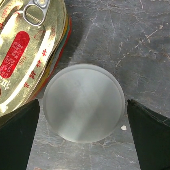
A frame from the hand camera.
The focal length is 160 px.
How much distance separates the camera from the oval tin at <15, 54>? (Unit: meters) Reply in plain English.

Roughly 0.154m.

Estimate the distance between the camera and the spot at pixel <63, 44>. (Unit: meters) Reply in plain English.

Estimated at 0.173m.

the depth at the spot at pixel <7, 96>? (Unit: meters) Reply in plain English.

It's 0.159m away.

